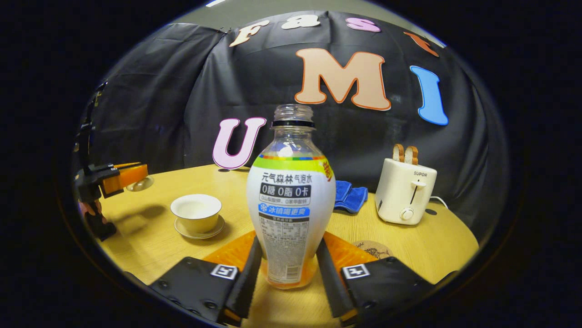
nearer the camera? pixel column 334, row 108 or the bottle located at column 291, row 200 The bottle located at column 291, row 200
Please tell me the depth of the coaster located at column 373, row 249 as seen from the camera. A rough figure will do. 0.20 m
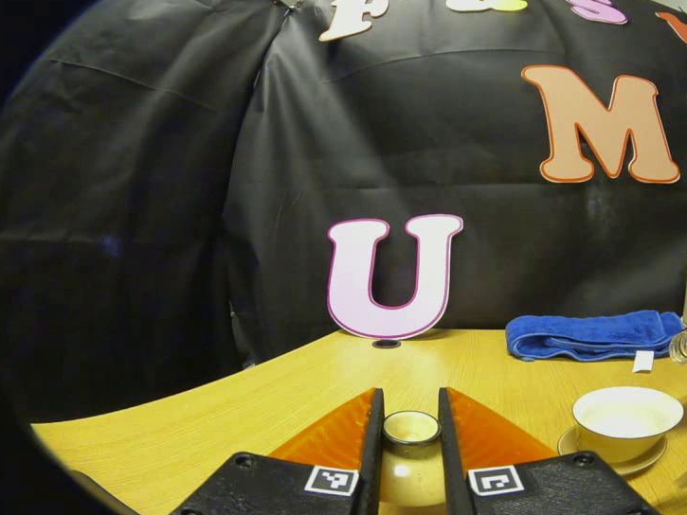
nearer the camera? the folded blue towel located at column 593, row 335 or the wooden table located at column 234, row 402 The wooden table
Please tell me the depth of pixel column 203, row 192 as seen from the camera. A rough figure will do. 0.65 m
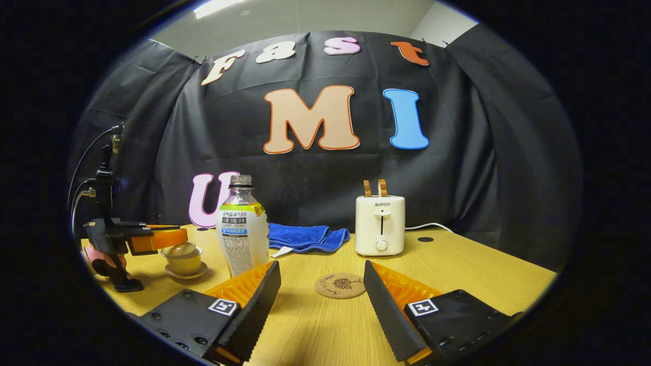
nearer the camera? pixel column 225, row 265 or the bottle located at column 243, row 233 The bottle located at column 243, row 233
Please tell me the depth of the round cork coaster located at column 339, row 285 as seen from the camera. A rough figure will do. 0.26 m
